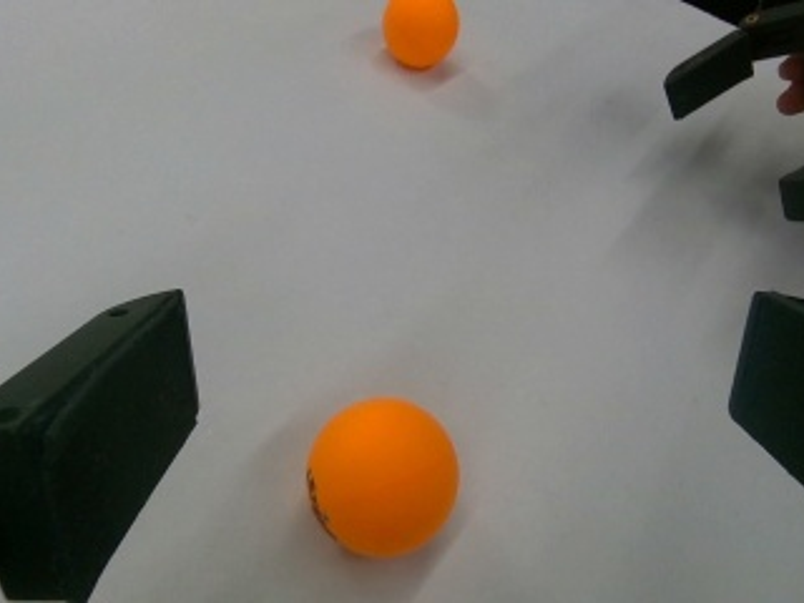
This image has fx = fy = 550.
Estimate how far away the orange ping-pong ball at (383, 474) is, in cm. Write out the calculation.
Physical size ≈ 3.8 cm
Endpoints: (383, 398), (383, 556)
Size in the image = 556 - 398 = 158 px
Depth = focal length · physical size / size in the image = 550 · 3.8 / 158 = 13.2 cm
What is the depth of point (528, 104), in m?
0.296
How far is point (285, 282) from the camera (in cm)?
20.0
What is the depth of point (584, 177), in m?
0.269
